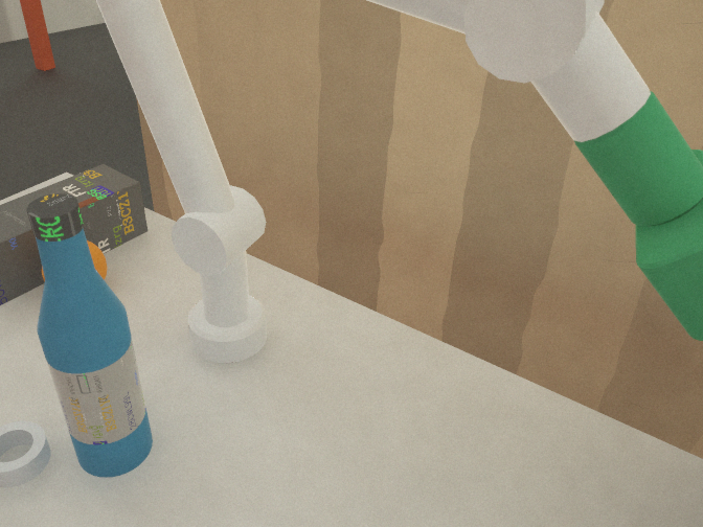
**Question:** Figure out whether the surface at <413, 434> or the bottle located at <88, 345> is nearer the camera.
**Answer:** bottle located at <88, 345>

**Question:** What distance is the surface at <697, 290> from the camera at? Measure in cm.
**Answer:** 33.5

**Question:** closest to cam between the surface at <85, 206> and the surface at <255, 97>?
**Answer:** surface at <85, 206>

